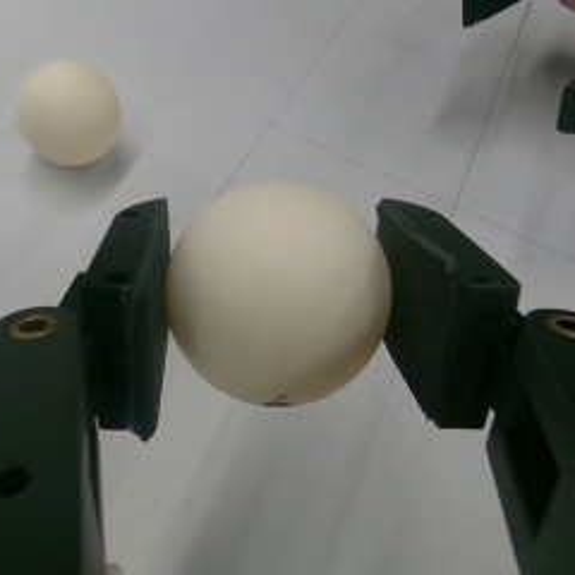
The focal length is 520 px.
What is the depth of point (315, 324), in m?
0.091
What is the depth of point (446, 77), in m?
0.281
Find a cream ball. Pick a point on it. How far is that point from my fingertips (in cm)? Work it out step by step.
Where the fingertips would meet: at (261, 265), depth ≈ 10.8 cm
Cream ball: at (279, 293), depth ≈ 9.1 cm
Ahead = object depth - fingertip depth = 9.1 - 10.8 = -1.7 cm
Right of the fingertips ≈ 0.2 cm
Down from the fingertips ≈ 0.6 cm
Total distance = √(ahead² + right² + down²) = √((-1.7)² + 0.2² + 0.6²) = 1.8 cm
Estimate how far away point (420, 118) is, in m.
0.261
